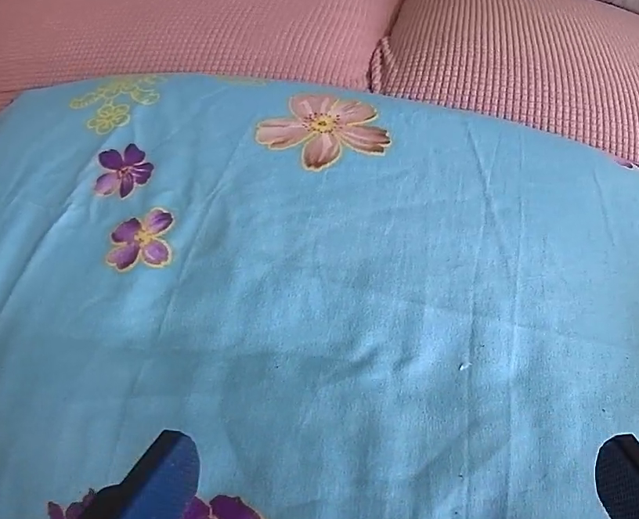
Guess how far the surface at column 26, row 504 is from the lens. Roughly is fine. Don't use digits.
=> One hundred sixty-six millimetres
Roughly how far is the surface at column 26, row 504 from the surface at column 535, row 405 in the actual scene? Roughly is fine. Don't use digits.
=> Two hundred forty-five millimetres
Tell me which of the surface at column 410, row 305 and the surface at column 535, row 405 is more distant from the lens.
=> The surface at column 410, row 305
